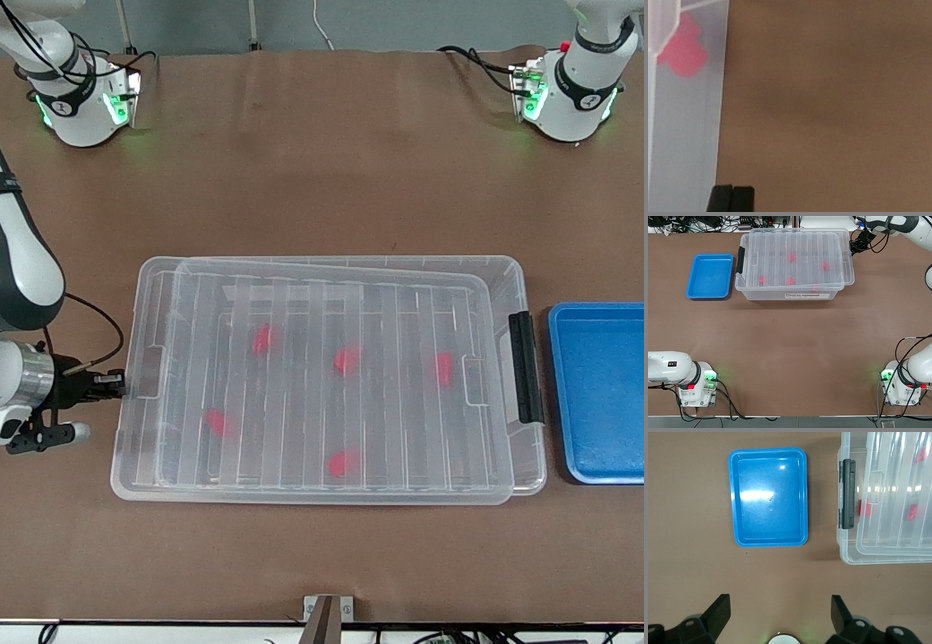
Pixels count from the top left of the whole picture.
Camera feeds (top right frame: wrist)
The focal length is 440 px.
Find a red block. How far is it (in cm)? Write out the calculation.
Position in the image: (682, 49)
Endpoints: (674, 74), (700, 28)
Apparent size = √((700 - 674)² + (74 - 28)²) = 53 px
Real size ≈ 3.5 cm
Depth = focal length × real size / apparent size = 440 × 3.5 / 53 = 29.1 cm
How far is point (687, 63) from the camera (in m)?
0.294
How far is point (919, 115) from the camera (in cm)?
26.8
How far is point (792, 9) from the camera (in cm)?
28.9
